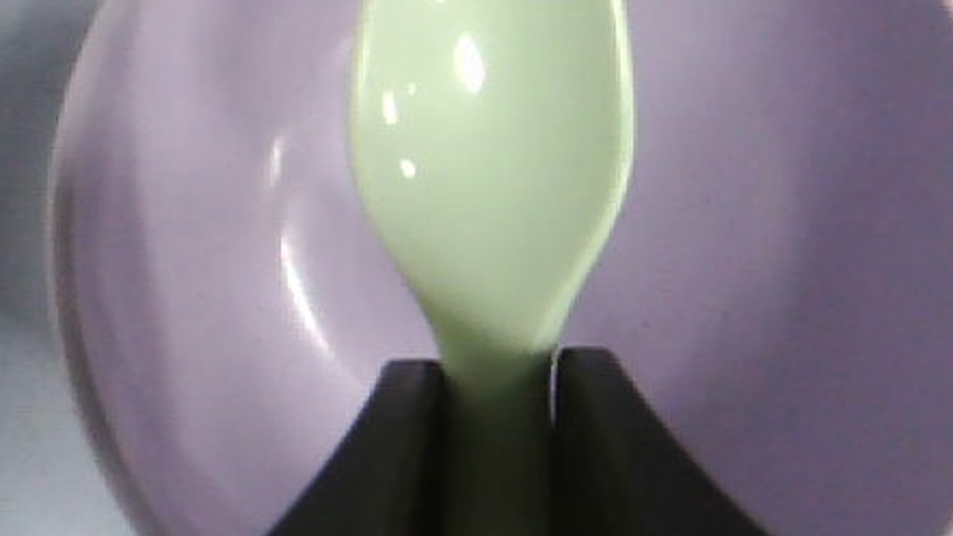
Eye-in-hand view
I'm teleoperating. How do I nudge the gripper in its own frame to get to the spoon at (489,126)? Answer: Left: 1 mm; up: 33 mm; forward: 10 mm.
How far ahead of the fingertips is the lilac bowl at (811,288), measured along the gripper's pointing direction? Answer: 59 mm.
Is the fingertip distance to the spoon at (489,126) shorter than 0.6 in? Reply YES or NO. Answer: NO.
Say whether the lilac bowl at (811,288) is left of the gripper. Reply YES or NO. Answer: NO.
